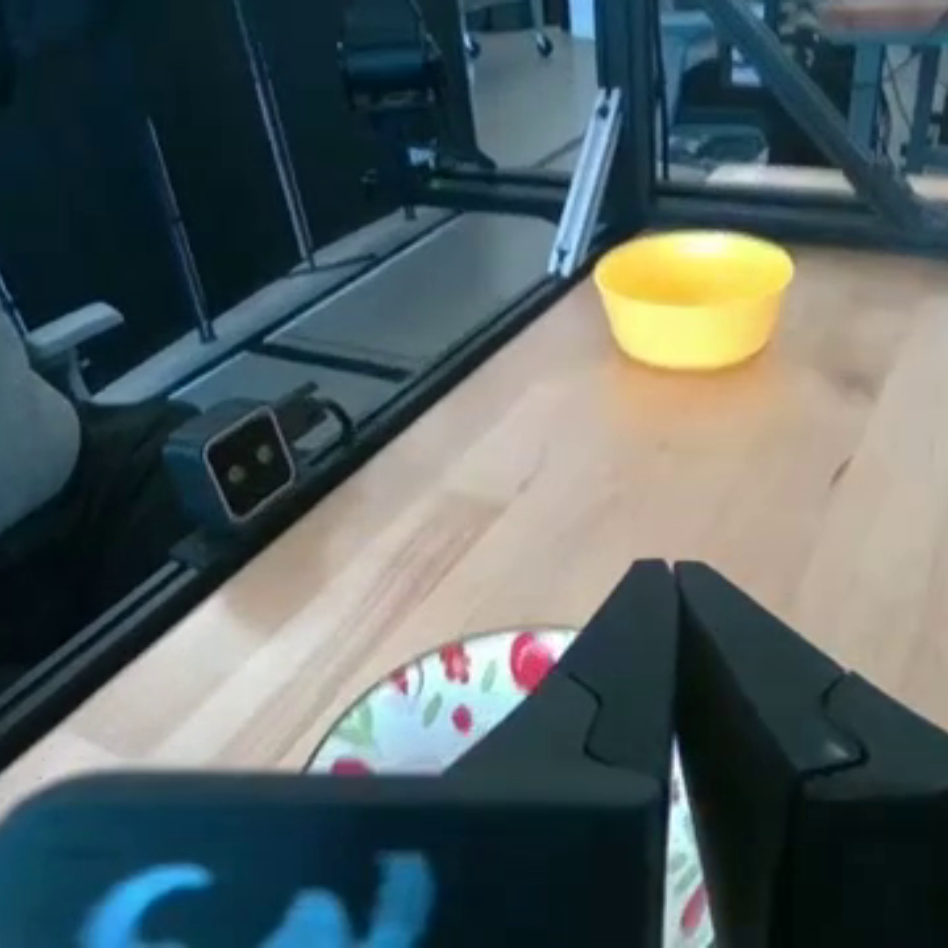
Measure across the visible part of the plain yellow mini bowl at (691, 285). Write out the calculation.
True span ≈ 10.7 cm
Opposite edges: (604, 301), (780, 301)
Span in pixels = 780 - 604 = 176 px
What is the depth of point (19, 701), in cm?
34.3
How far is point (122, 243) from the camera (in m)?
2.380
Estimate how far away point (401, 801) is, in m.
0.034
